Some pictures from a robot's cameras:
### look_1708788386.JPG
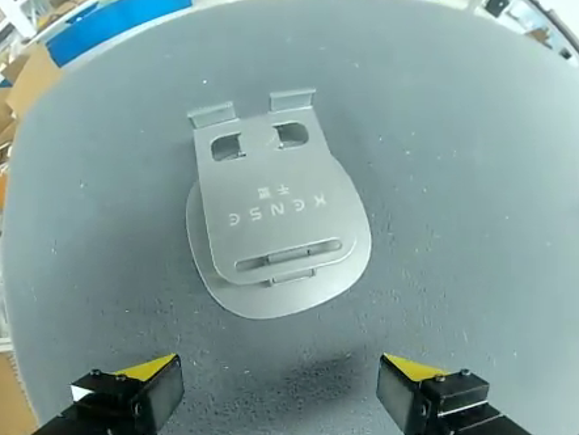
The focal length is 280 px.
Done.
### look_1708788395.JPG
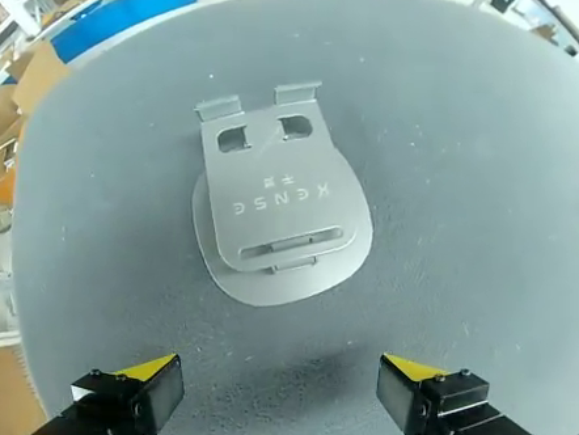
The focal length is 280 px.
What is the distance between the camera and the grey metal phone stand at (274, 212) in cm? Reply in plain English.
I'd say 11.5 centimeters.

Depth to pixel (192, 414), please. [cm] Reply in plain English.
Roughly 10.8 centimeters.

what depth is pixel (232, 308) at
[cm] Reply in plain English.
Around 12.4 centimeters.

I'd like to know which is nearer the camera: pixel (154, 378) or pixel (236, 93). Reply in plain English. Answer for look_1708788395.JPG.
That's pixel (154, 378).

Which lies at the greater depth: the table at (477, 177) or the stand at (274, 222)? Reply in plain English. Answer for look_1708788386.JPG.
The farther one is the table.

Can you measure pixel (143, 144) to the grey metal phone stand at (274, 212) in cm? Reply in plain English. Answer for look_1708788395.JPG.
I'd say 9.9 centimeters.

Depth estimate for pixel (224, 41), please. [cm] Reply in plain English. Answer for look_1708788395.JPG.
That's 17.6 centimeters.

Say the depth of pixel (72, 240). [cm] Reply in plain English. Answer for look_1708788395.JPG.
Maybe 13.2 centimeters.

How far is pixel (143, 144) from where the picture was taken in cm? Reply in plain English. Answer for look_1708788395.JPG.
14.9 centimeters.

